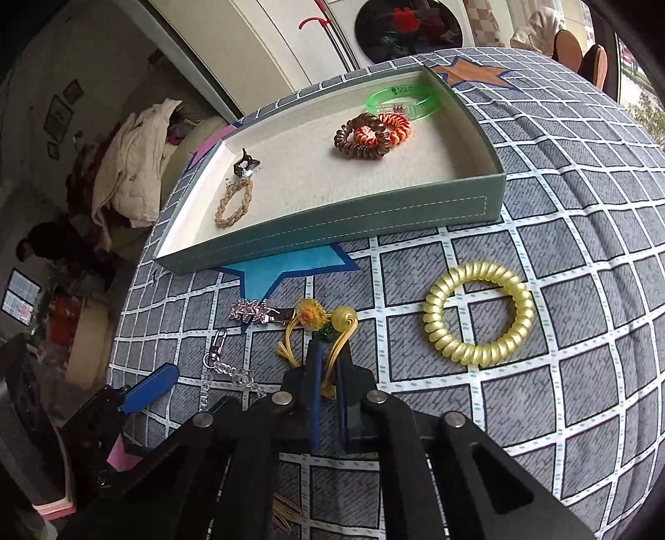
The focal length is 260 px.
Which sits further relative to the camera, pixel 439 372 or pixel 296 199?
pixel 296 199

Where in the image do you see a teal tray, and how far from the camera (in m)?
[333,233], 0.155 m

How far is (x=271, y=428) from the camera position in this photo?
0.216 ft

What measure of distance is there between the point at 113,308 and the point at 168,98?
1.467 metres

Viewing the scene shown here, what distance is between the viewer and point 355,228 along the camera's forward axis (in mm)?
148

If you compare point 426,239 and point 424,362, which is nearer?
point 424,362

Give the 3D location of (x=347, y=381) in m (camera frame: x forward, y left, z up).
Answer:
(0.091, -0.008, -0.037)

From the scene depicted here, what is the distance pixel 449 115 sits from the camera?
0.549 feet

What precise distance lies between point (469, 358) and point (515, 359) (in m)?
0.025

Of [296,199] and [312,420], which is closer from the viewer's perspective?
[312,420]

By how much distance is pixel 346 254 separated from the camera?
0.159m

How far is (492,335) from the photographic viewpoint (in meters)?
0.102

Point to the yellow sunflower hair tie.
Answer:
(318, 325)

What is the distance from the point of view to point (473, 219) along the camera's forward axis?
0.414 ft

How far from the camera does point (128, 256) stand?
1139 mm

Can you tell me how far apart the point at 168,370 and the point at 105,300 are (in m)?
2.045

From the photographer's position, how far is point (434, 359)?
0.358 ft

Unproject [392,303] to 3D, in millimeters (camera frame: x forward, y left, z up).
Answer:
(132, -35, -10)

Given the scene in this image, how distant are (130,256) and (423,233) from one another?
5.027ft
